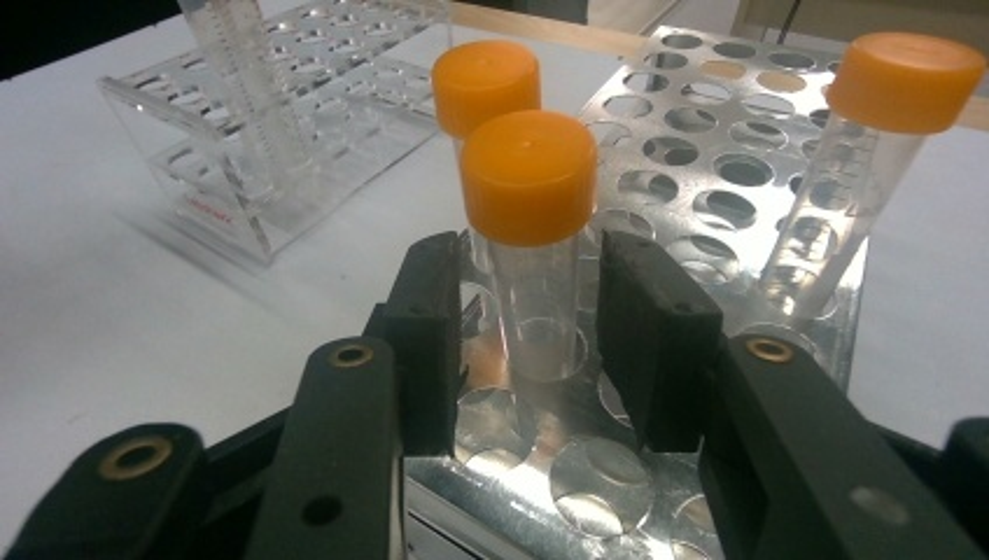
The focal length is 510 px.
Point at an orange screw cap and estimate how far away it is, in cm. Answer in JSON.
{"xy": [530, 150], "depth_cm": 7.4}
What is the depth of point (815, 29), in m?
1.24
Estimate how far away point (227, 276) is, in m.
0.24
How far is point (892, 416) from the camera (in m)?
0.18
